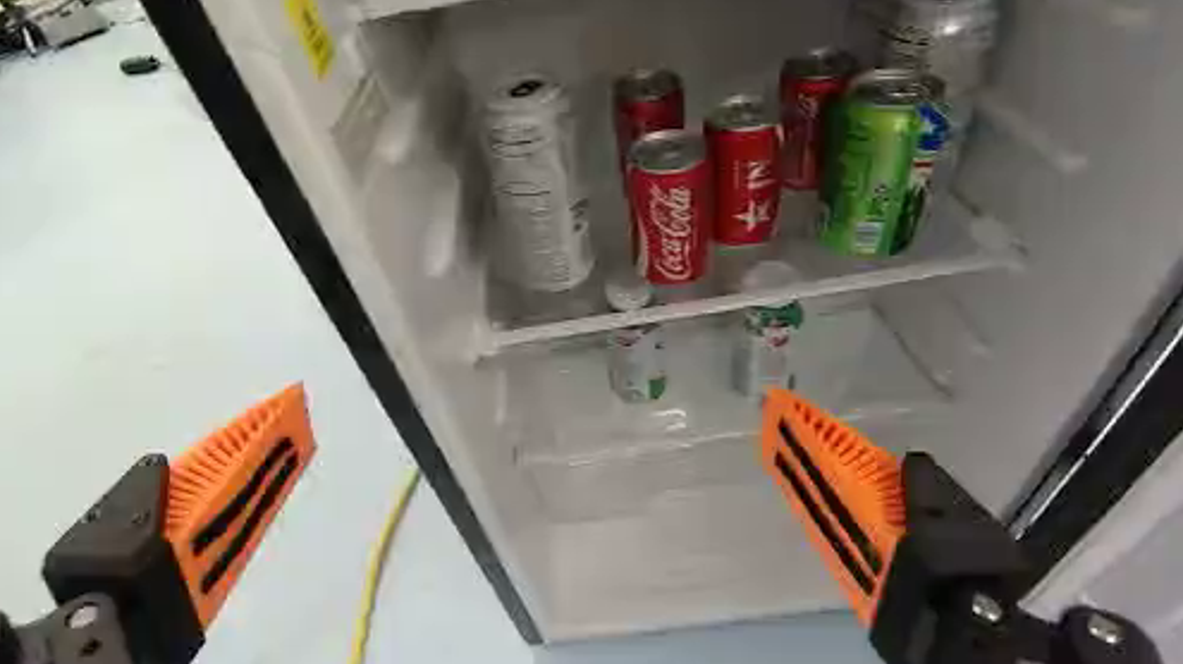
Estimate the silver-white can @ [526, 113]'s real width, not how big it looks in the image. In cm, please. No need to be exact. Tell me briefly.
The physical width of the silver-white can @ [526, 113] comes out to 6 cm.
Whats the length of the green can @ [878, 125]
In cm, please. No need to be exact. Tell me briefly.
The estimate for the length of the green can @ [878, 125] is 12 cm.
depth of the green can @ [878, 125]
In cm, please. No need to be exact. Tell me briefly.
Looking through the camera, the green can @ [878, 125] is about 35 cm away.
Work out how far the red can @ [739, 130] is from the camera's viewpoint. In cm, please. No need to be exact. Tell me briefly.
The depth of the red can @ [739, 130] is 39 cm.
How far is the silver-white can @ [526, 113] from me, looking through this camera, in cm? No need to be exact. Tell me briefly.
In camera coordinates, the silver-white can @ [526, 113] has a depth of 35 cm.
